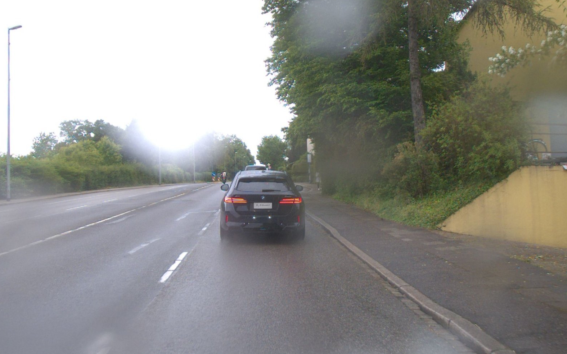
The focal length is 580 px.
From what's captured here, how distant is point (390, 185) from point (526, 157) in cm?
504

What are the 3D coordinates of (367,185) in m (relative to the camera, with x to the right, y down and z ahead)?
(2.89, 0.29, 20.21)

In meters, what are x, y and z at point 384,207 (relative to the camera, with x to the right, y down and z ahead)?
(3.16, 0.91, 18.27)

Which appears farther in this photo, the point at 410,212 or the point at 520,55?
the point at 410,212

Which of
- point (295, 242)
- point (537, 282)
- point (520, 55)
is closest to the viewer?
point (537, 282)

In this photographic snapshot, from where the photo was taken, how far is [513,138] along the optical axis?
51.0ft

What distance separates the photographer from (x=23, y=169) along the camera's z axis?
3909cm

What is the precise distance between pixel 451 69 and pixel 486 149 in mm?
5991

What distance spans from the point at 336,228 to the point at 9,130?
90.3 feet

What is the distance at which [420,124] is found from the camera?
713 inches

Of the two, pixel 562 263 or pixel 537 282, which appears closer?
pixel 537 282

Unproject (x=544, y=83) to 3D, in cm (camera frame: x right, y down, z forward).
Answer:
(339, -116, 763)

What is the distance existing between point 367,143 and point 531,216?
6.34m

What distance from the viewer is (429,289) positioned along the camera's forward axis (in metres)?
7.36

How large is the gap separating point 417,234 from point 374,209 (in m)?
6.51

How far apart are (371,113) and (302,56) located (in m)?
4.17

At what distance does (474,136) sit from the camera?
625 inches

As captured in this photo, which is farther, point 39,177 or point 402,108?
point 39,177

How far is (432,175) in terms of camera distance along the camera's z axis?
17.1 meters

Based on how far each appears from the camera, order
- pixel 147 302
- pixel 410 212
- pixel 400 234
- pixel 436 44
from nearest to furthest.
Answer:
pixel 147 302 < pixel 400 234 < pixel 410 212 < pixel 436 44

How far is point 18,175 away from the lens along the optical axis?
127 ft

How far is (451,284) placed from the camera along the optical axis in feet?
24.8

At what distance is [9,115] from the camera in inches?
1380
